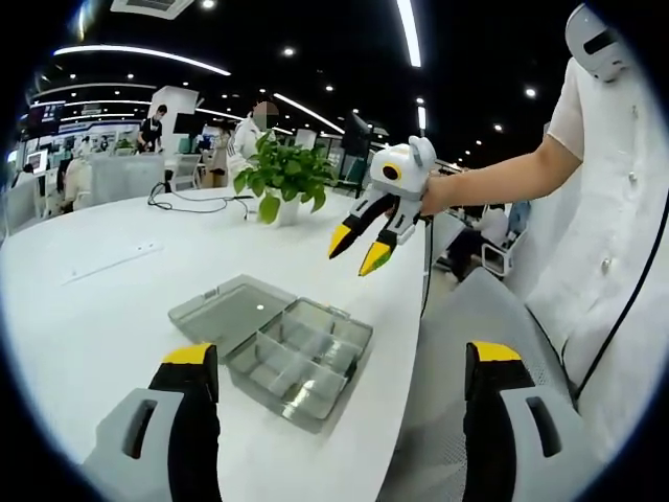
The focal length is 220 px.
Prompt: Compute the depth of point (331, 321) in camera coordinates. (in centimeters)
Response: ~30.0 centimeters

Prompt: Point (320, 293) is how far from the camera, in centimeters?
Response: ~41.6 centimeters

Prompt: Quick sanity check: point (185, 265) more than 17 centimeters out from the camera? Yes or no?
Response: Yes

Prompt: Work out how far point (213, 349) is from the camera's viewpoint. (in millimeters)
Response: ~91 millimeters

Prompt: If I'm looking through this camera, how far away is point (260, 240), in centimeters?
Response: ~58.4 centimeters

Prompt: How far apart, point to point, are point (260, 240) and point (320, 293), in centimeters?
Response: ~27.1 centimeters

